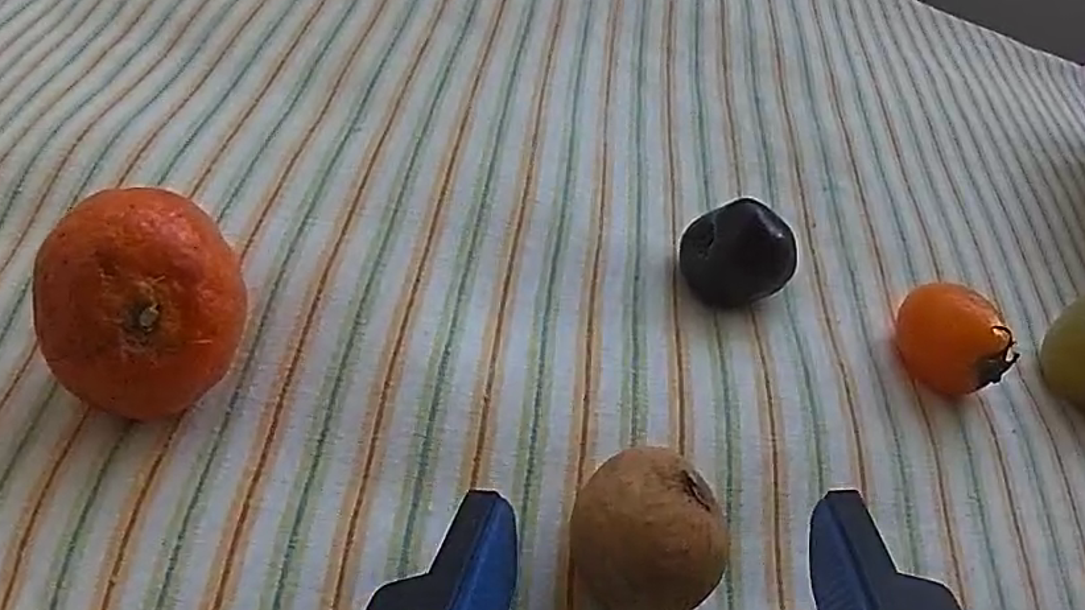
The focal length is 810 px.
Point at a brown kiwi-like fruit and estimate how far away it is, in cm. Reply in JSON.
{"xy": [651, 535], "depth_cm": 11.5}
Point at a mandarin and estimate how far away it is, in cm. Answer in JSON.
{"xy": [140, 300], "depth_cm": 10.6}
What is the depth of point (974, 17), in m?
0.57
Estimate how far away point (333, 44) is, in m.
0.21
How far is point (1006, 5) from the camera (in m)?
0.56
